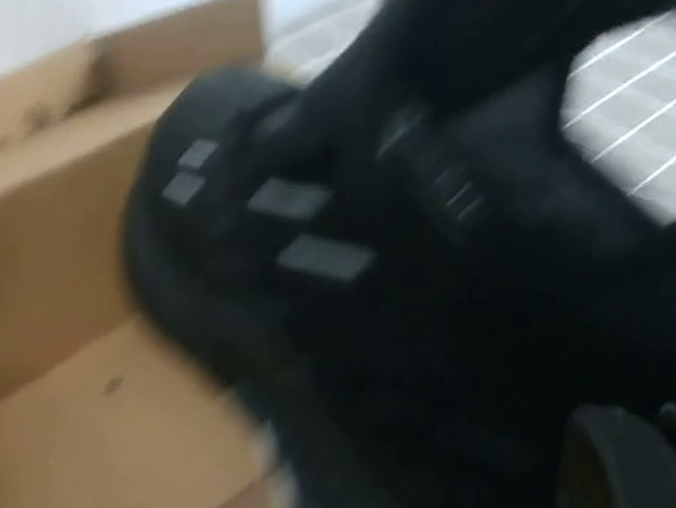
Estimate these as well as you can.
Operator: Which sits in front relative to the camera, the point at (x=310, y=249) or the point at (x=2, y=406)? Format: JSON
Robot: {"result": "point at (x=310, y=249)"}
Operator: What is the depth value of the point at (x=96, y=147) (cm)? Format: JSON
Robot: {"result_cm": 48}
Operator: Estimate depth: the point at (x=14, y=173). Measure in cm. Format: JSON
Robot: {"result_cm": 49}
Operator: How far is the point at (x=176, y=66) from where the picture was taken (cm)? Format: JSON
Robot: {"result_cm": 60}
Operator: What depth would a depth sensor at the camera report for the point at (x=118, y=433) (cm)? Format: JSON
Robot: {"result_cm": 50}
